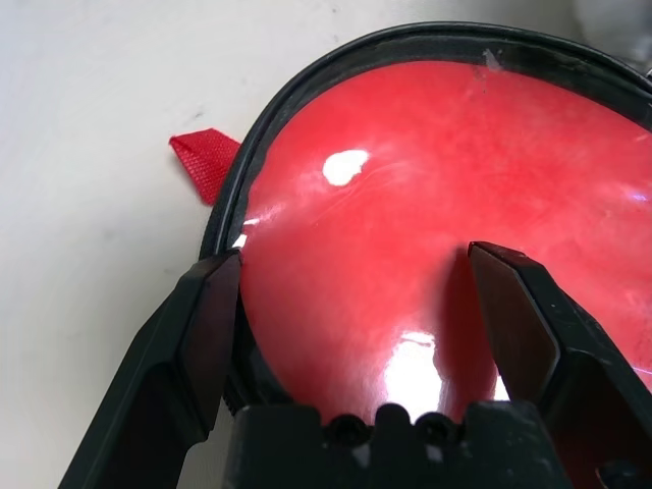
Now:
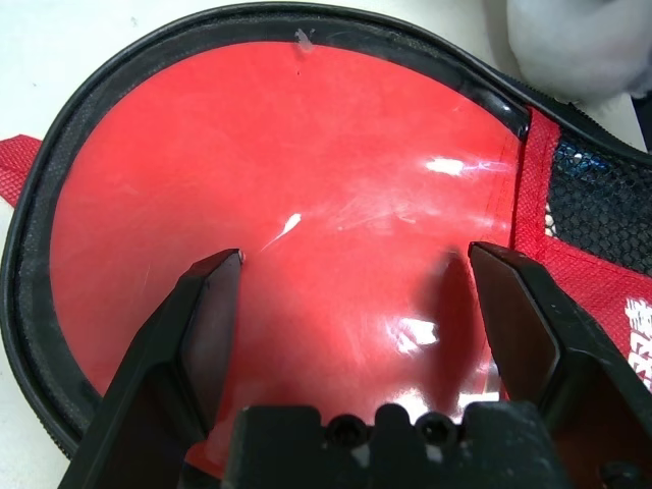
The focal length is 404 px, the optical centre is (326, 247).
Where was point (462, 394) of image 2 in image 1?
hidden
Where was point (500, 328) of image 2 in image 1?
on the gripper
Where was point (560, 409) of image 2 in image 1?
on the gripper
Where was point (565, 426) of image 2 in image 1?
on the gripper
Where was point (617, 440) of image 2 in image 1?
on the gripper
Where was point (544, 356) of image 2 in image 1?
on the gripper
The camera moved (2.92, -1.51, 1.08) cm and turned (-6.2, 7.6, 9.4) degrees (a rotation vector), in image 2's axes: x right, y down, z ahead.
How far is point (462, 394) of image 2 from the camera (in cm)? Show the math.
Same point in image 1: hidden, so can't triangulate
Estimated depth ≈ 12.1 cm
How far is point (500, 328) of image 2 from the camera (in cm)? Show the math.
Same point in image 1: it moves with the camera, so can't triangulate
Estimated depth ≈ 10.1 cm
